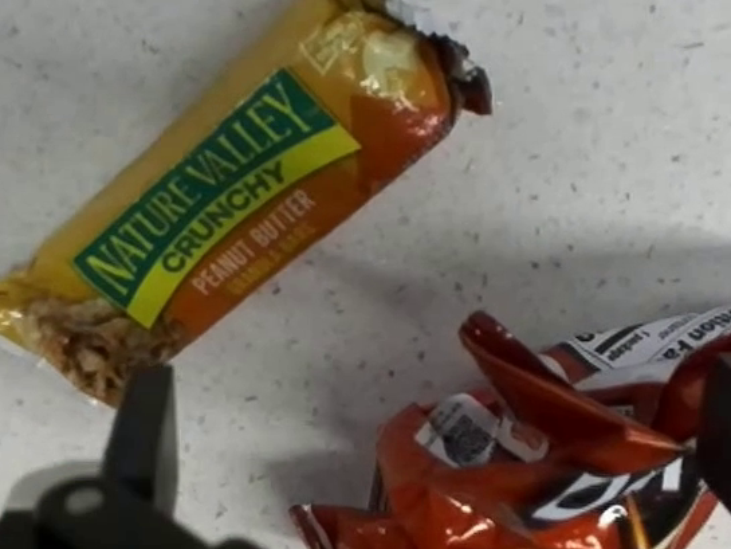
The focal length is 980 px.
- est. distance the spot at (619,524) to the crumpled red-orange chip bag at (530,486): 2.2cm
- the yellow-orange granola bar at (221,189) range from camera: 21.9cm
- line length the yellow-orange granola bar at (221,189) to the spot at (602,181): 9.5cm
